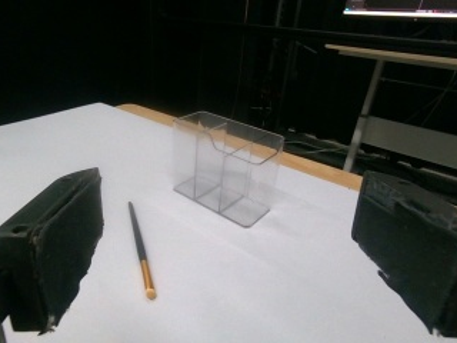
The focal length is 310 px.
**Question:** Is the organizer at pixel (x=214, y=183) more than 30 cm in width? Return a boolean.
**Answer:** False

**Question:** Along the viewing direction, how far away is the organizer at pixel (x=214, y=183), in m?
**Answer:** 0.378 m from the camera.

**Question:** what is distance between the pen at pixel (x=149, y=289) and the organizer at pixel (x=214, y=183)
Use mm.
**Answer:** Looks like 150 mm.

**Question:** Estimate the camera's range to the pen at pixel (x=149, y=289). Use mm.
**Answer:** Roughly 277 mm.

